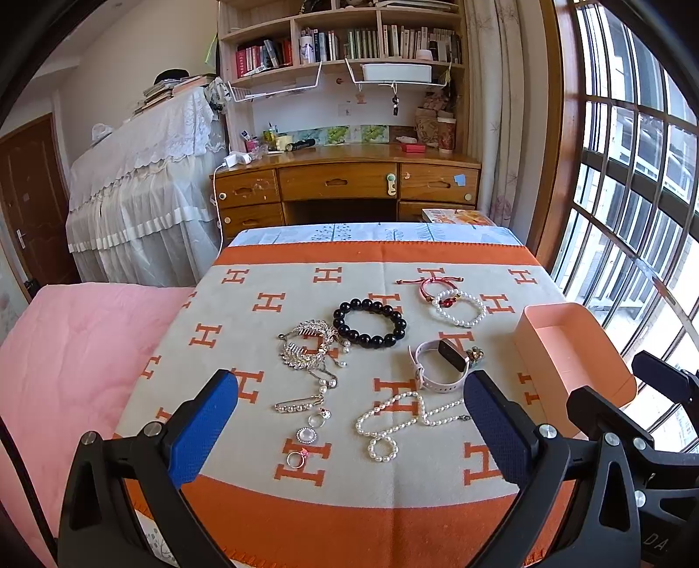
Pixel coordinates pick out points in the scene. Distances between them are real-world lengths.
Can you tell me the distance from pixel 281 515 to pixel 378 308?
0.912 feet

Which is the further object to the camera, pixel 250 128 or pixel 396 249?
pixel 250 128

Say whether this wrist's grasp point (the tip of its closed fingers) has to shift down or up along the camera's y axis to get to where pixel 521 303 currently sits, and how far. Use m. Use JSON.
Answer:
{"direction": "up", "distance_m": 0.025}

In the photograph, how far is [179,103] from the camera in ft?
2.947

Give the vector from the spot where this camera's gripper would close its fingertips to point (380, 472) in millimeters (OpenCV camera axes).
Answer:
(30, 124, 72)

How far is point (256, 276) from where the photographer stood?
459 mm

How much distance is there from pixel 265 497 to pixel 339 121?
1.619 metres

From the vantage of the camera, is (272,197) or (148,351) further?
(272,197)

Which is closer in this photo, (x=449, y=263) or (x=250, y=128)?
(x=449, y=263)

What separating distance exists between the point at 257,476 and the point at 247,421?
64 mm

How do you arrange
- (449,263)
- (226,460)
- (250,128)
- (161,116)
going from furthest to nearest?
1. (250,128)
2. (161,116)
3. (449,263)
4. (226,460)

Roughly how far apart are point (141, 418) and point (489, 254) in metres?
0.633

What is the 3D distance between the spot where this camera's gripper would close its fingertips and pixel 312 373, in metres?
0.177

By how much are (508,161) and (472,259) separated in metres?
0.703

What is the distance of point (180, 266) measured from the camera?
124.3cm

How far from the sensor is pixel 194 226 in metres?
1.118

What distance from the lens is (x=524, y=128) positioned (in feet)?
2.293

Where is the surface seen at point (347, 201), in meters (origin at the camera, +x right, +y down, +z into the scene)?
(0.001, -0.410, 1.110)

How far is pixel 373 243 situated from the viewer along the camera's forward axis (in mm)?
519

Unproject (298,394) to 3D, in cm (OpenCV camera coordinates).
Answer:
(-5.4, 10.6, 27.4)

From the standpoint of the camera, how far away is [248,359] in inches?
12.42

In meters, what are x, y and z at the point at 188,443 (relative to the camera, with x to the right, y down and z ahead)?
(-0.050, 0.046, 0.064)

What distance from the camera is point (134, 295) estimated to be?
672 mm

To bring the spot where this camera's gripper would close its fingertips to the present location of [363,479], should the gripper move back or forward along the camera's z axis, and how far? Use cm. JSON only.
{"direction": "forward", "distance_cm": 6.8}

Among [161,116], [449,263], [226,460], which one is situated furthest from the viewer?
[161,116]

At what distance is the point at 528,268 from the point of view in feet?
1.400

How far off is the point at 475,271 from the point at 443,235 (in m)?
0.145
